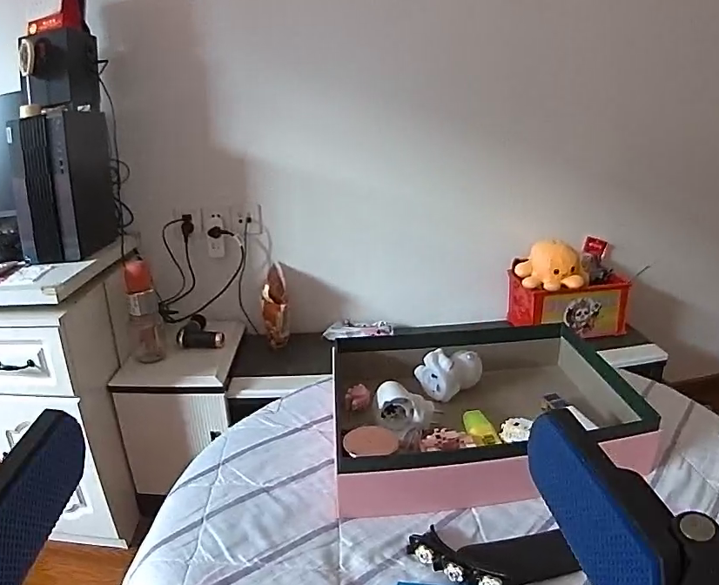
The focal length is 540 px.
[request] How far does the camera sit from point column 188, row 360 in meters?
[reply] 1.31 m
[request] Would you say point column 202, row 294 sits under 2.3 m away from the camera? (Y/N)
[reply] Y
[request] Give the range difference of point column 513, row 13 relative to point column 563, row 440. Answer in meters.
[reply] 1.29 m
[request] Checking: how far is point column 335, row 547 from my camera right now in meters?
[reply] 0.37 m
[request] How far is it from point column 563, row 440 over to point column 202, row 294 in meters?
[reply] 1.52 m
[request] If I'm looking through this camera, how far away is point column 293, row 327 in meters?
[reply] 1.59 m
[request] how far apart point column 188, row 360 and point column 293, row 327
Answer in meters.
[reply] 0.38 m
